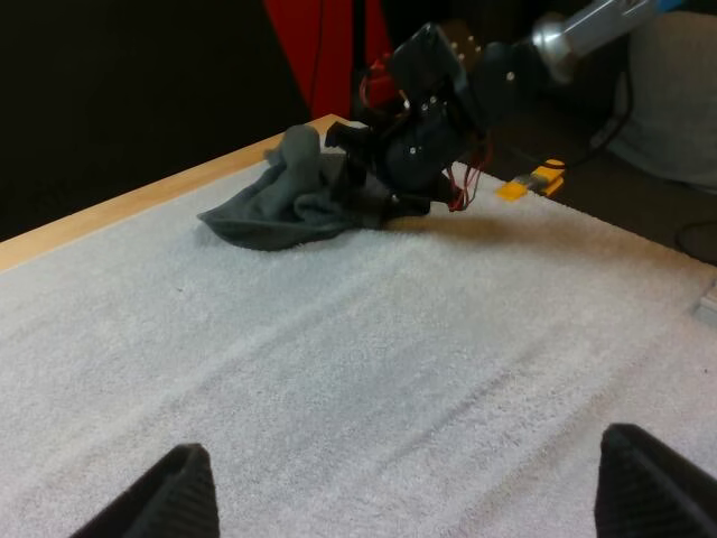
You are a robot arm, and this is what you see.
In this image, the depth of the crumpled towel at pixel 279,202 is roughly 72.5 centimeters.
The surface at 527,186 and the surface at 610,367 differ in depth, and the closer of them is the surface at 610,367.
The surface at 104,480 lies at roughly 44.2 centimeters from the camera.
Of the surface at 533,350 and the surface at 263,105, the one farther from the camera is the surface at 263,105.
Looking through the camera, the surface at 147,243 is about 66.8 centimeters away.
